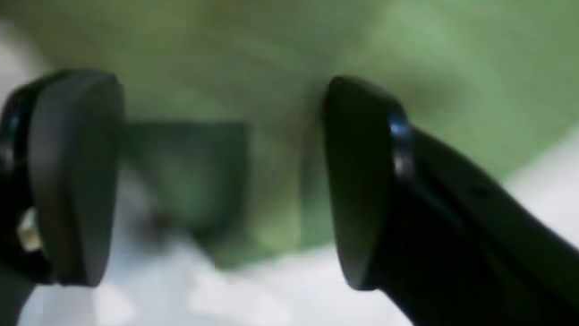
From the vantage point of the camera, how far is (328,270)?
160 mm

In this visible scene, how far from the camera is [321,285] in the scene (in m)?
0.16

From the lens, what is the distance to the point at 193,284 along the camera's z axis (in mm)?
153

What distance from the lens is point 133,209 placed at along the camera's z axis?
146 millimetres

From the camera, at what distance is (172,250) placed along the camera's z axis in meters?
0.15

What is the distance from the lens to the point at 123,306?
0.491 feet

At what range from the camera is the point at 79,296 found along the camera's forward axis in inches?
5.80

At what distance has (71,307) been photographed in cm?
14.7
